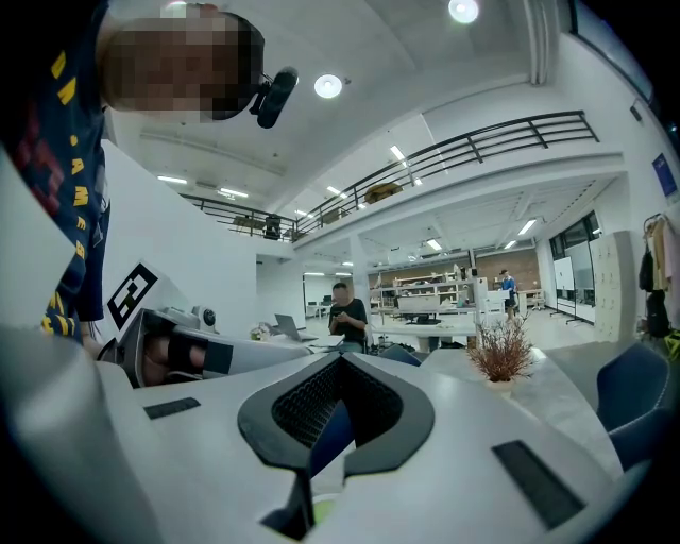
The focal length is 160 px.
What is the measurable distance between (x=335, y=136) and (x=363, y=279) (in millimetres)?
3861

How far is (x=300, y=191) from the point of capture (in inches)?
204.87

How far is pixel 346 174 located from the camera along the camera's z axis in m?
5.33

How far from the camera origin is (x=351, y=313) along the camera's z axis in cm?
183.5

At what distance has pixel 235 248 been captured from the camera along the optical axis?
2357 millimetres

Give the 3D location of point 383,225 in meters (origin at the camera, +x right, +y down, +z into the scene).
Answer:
(0.770, -0.973, 2.926)

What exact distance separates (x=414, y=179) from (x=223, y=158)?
233.55 inches

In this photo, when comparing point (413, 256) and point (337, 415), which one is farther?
point (413, 256)

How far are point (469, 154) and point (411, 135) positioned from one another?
97.53 inches

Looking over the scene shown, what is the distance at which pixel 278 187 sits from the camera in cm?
549.1

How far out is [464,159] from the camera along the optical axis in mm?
2017

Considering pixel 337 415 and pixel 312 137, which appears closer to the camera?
pixel 337 415

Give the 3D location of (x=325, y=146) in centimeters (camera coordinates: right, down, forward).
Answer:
(-47.2, -367.0, 376.0)

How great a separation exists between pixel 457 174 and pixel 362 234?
2.13m

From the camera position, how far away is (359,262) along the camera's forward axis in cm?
323.6

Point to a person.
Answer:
[345, 313]

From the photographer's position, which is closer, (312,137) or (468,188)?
(468,188)

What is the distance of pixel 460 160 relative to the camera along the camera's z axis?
208.2 cm
